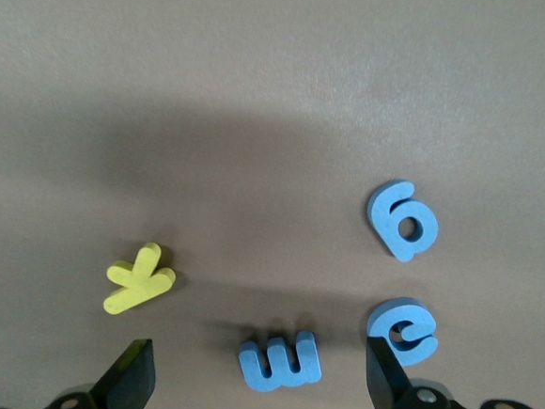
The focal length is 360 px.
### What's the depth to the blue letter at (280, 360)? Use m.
0.169 m

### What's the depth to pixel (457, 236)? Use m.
0.160 m

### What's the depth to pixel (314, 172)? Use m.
0.156 m

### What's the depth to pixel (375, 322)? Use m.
0.163 m

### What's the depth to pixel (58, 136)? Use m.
0.156 m

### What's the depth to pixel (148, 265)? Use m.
0.159 m

